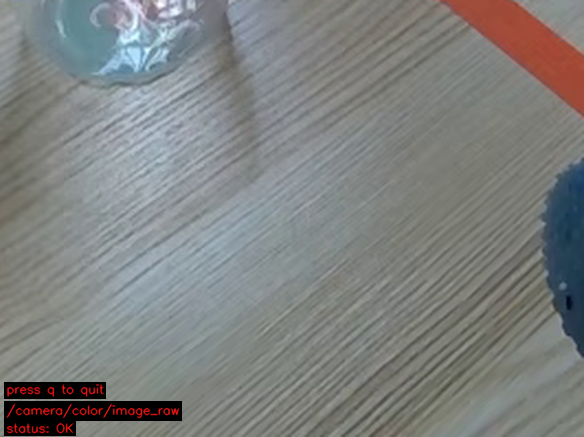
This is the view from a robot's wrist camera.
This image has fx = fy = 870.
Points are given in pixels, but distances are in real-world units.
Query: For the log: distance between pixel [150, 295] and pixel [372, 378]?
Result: roughly 6.9cm
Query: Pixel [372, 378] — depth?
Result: Approximately 26.0cm.
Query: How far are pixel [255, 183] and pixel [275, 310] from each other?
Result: 4.3cm
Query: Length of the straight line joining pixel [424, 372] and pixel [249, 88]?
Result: Best guess: 10.9cm.
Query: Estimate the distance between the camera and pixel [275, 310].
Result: 26.5cm or so.
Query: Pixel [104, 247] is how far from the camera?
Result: About 26.8cm.
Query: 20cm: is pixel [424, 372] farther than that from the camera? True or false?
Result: true
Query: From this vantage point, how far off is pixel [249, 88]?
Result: Depth: 29.7cm.
